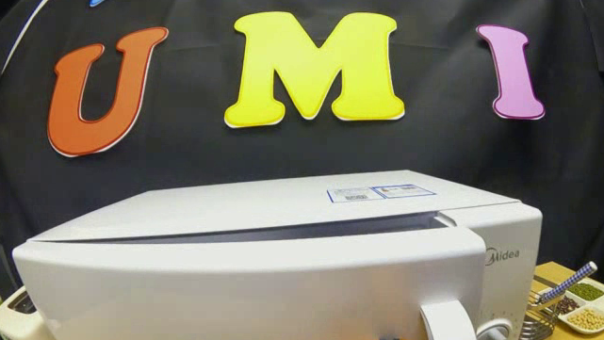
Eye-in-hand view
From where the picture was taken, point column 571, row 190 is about 20.7 inches away.
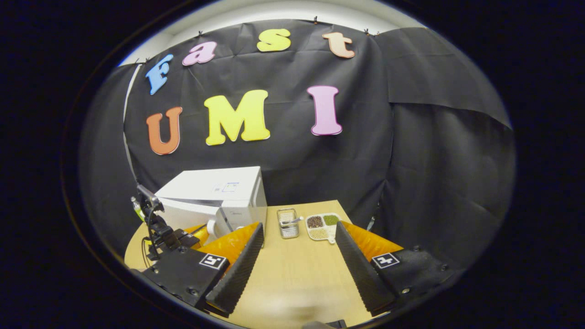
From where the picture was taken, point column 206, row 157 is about 27.9 inches away.
